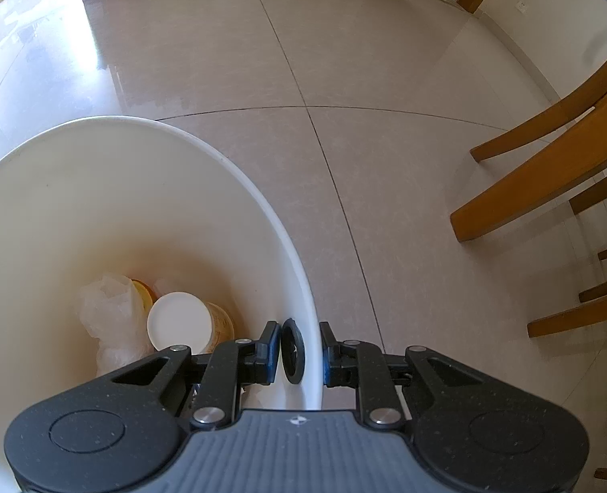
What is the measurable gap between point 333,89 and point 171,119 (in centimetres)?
32.1

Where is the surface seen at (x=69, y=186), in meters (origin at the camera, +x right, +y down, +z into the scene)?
(-0.135, -0.036, 0.130)

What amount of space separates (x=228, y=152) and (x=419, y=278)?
35.8cm

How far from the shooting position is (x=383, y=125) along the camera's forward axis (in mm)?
542

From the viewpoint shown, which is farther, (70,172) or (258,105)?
(258,105)

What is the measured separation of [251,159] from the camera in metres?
0.440

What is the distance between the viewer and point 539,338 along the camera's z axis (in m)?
0.477

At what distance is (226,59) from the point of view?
1.676 ft

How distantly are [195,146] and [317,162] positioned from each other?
14.48 inches

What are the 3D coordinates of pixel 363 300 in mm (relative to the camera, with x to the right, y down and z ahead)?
(84, 76, 406)

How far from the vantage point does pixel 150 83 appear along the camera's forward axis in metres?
0.450

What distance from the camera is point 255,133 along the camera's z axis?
45.9 centimetres

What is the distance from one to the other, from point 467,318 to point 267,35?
28.92 inches

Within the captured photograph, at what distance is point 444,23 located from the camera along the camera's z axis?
936mm

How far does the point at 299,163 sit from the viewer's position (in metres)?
0.458

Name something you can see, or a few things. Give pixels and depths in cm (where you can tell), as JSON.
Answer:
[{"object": "white bin", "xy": [227, 165]}, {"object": "round black fitting", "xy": [293, 355]}, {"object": "white round lid", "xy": [180, 321], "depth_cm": 20.8}, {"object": "crumpled clear plastic bag", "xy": [107, 313]}]

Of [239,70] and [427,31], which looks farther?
[427,31]

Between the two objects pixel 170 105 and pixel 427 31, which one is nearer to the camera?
pixel 170 105
